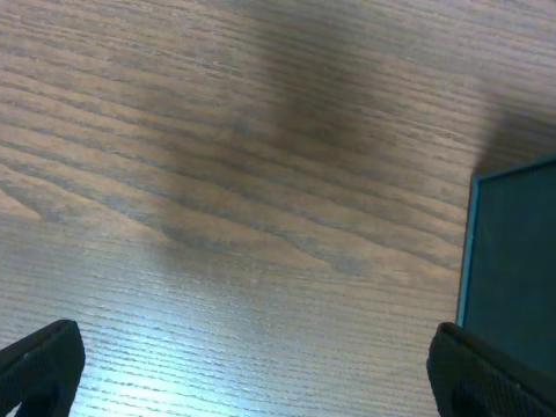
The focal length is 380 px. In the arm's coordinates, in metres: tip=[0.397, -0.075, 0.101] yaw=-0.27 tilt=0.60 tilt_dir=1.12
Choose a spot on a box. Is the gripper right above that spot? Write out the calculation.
Box: at (540, 295)
Going straight down, the gripper lands at: (226, 298)
Offset right in the image ~ 0.133 m
Offset up in the image ~ 0.006 m
Image right, in the arm's axes = (cos(yaw), sin(yaw)) = (cos(-0.27), sin(-0.27)) = (0.964, -0.267)
Image up, in the arm's axes = (-sin(yaw), cos(yaw)) = (0.267, 0.964)
Move = offset right * image right + offset up * image up = 0.133 * (0.964, -0.267) + 0.006 * (0.267, 0.964) = (0.130, -0.030) m
New position = tip + move = (0.397, -0.075) + (0.130, -0.030) = (0.527, -0.105) m
Distance to move = sqrt(0.130**2 + (-0.030)**2) = 0.133 m
Lined up (within 0.02 m)? 0.133 >= 0.02, so no
